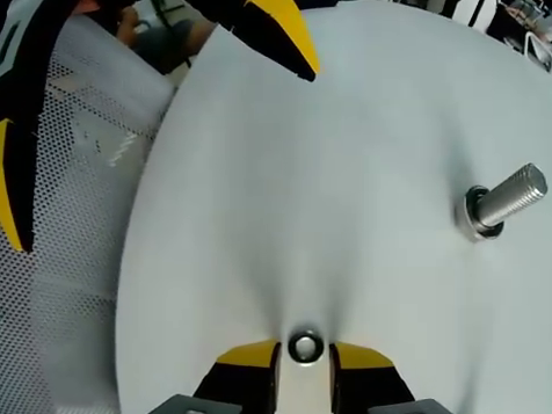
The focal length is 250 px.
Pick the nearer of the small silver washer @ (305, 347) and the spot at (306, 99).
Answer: the small silver washer @ (305, 347)
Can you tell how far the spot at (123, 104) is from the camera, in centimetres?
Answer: 17 centimetres
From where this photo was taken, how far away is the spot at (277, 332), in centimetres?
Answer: 12 centimetres
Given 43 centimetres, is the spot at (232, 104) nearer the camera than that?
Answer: yes
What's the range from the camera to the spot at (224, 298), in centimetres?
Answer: 13 centimetres
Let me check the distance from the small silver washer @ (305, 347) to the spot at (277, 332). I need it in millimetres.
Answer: 17 millimetres
